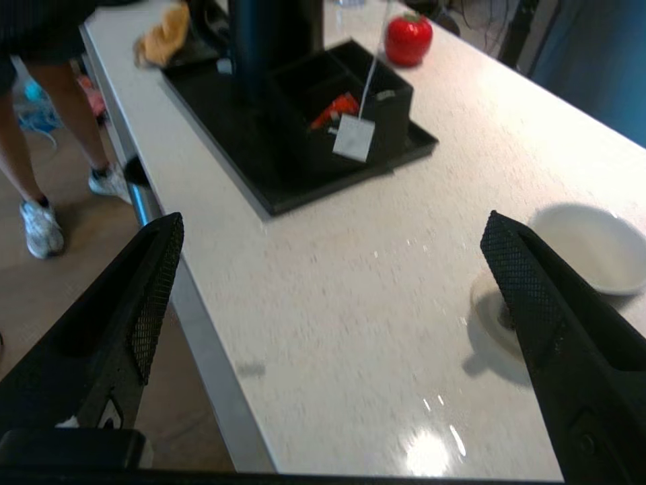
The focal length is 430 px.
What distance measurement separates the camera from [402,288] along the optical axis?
1.355 feet

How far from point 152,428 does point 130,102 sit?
845 mm

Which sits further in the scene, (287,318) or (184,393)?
(184,393)

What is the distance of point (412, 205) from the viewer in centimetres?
49.2

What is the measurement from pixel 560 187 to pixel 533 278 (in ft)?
1.60

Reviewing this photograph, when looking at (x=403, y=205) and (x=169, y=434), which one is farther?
(x=169, y=434)

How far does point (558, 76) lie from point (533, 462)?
1809 mm

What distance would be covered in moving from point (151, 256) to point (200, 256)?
350 millimetres

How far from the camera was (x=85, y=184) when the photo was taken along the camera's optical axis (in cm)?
173.0

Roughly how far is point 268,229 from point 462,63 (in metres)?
0.48

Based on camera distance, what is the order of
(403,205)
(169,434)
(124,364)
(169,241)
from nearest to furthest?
(124,364) < (169,241) < (403,205) < (169,434)

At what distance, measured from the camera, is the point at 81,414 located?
0.205 feet

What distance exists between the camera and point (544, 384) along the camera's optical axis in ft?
0.31

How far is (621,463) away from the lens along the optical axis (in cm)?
6.9

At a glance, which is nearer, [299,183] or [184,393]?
[299,183]

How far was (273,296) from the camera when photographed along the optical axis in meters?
0.40

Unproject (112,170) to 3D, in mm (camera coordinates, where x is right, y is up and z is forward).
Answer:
(-831, 286, 1676)

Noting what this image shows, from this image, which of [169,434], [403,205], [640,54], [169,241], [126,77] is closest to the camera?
[169,241]

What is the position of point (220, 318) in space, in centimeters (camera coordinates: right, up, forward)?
(-9.2, -6.8, 38.6)

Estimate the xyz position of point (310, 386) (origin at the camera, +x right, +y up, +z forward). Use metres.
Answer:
(-0.010, -0.114, 0.343)

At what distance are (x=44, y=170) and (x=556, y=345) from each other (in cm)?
213.6

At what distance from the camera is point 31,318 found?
1321 millimetres

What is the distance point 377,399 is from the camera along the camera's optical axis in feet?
1.11
